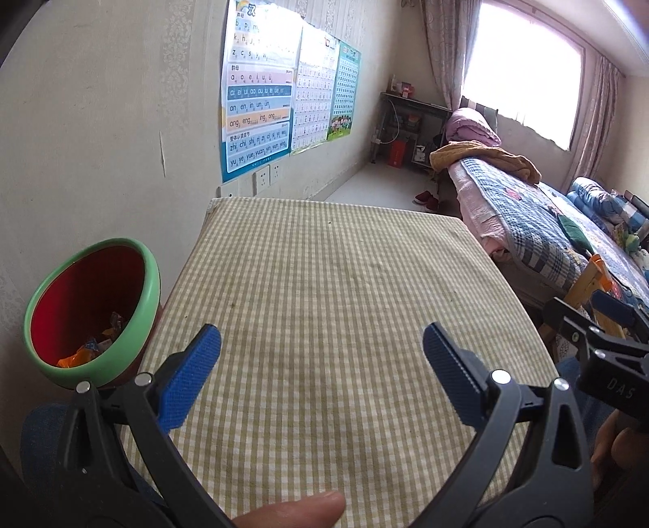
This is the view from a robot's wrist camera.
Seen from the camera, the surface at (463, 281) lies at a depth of 14.2 inches.
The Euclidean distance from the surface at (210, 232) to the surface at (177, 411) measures 14.3 inches.
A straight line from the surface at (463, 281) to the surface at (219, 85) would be 27.9 inches long.
